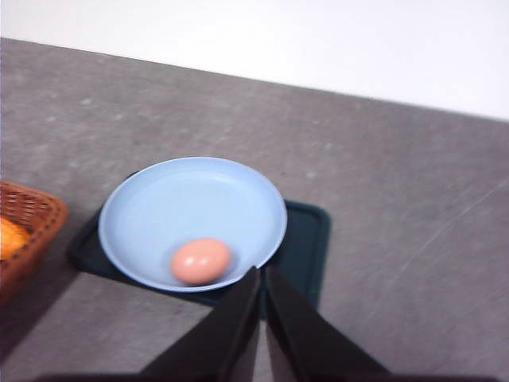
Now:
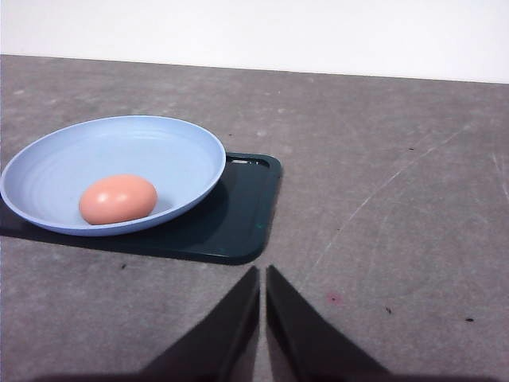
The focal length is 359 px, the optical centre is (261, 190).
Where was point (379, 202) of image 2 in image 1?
[416, 270]
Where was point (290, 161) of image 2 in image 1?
[337, 213]
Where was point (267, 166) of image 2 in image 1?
[318, 220]
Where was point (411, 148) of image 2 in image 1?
[448, 206]
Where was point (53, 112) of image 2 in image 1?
[122, 132]
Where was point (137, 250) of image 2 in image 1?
[213, 304]
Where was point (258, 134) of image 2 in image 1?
[308, 175]
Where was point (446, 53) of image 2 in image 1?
[494, 93]
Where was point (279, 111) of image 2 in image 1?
[327, 146]
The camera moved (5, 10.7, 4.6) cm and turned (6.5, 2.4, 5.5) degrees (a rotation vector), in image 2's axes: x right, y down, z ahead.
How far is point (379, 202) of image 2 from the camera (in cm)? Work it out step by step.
In image 1: (416, 270)
Lens distortion: small
With the camera's turn undone = (416, 270) rotated by (-6.5, -2.4, -5.5) degrees = (412, 297)
Parallax in y = 297 - 202 = 95 px
Pixels from centre = 297 - 190 = 107 px
Depth = (focal length * move down - pixels from centre * move ahead) / parallax = (359 * 10.7 - 107 * 4.6) / 95 = (3841.3 - 492.2) / 95 = 3349.1 / 95 = 35.3 cm
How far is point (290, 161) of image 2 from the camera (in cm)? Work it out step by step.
In image 1: (337, 213)
Lens distortion: small
With the camera's turn undone = (337, 213) rotated by (-6.5, -2.4, -5.5) degrees = (326, 247)
Parallax in y = 247 - 161 = 86 px
Pixels from centre = 247 - 190 = 57 px
Depth = (focal length * move down - pixels from centre * move ahead) / parallax = (359 * 10.7 - 57 * 4.6) / 86 = (3841.3 - 262.2) / 86 = 3579.1 / 86 = 41.6 cm
